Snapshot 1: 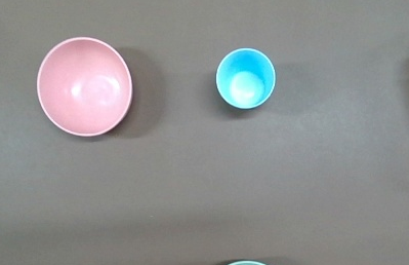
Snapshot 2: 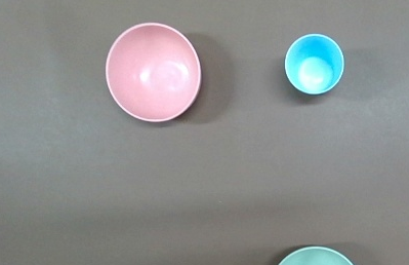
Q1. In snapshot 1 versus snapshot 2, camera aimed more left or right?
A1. Right.

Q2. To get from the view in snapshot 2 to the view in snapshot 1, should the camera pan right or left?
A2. Right.

